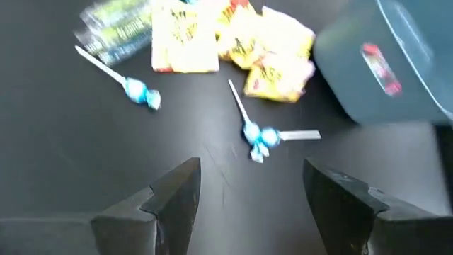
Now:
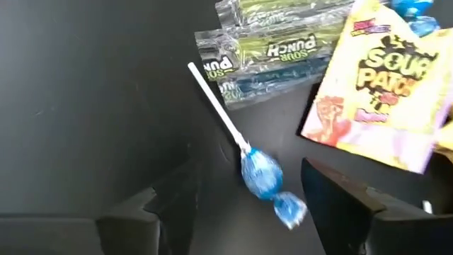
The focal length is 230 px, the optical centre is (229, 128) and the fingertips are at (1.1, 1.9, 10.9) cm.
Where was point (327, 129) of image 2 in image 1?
[165, 62]
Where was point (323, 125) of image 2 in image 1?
[162, 61]
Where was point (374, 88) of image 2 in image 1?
[177, 36]
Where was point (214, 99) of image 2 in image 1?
[97, 62]
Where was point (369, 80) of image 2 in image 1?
[174, 33]
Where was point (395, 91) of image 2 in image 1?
[187, 35]
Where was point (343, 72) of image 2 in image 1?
[160, 32]
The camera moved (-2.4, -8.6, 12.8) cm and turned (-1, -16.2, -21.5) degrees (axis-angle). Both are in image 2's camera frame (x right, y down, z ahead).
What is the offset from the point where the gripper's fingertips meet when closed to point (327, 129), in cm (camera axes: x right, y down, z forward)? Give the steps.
In image 1: (165, 62)
Lens distortion: small
Corrected for the turn = (165, 62) rotated by (1, 16.2, 21.5) degrees = (259, 53)
Parallax in y = 53 - 129 = -76 px
Pixels from centre = 53 - 128 = -75 px
Depth = (focal length * move down - pixels from centre * move ahead) / parallax = (230 * (-8.6) - (-75) * 12.8) / (-76) = (-1978 - (-960)) / (-76) = -1018 / (-76) = 13.4 cm
Right of the camera = (x - centre x) * depth / focal length = (327 - 229) * 13.4 / 230 = 5.7 cm
Down from the camera = (y - centre y) * depth / focal length = (129 - 128) * 13.4 / 230 = 0.1 cm
From the fingertips = (right, down, depth) - fingertips = (5.7, 0.1, 13.4) - (1.1, 1.9, 10.9) = (4.6, -1.8, 2.5) cm
Between the fingers? no
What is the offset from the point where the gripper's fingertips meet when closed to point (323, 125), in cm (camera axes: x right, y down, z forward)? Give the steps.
In image 1: (162, 61)
Lens distortion: small
Corrected for the turn = (162, 61) rotated by (1, 16.2, 21.5) degrees = (256, 51)
Parallax in y = 51 - 125 = -74 px
Pixels from centre = 51 - 128 = -77 px
Depth = (focal length * move down - pixels from centre * move ahead) / parallax = (230 * (-8.6) - (-77) * 12.8) / (-74) = (-1978 - (-985.6)) / (-74) = -992.4 / (-74) = 13.4 cm
Right of the camera = (x - centre x) * depth / focal length = (323 - 229) * 13.4 / 230 = 5.5 cm
Down from the camera = (y - centre y) * depth / focal length = (125 - 128) * 13.4 / 230 = -0.2 cm
From the fingertips = (right, down, depth) - fingertips = (5.5, -0.2, 13.4) - (1.1, 1.9, 10.9) = (4.4, -2.1, 2.5) cm
Between the fingers? no
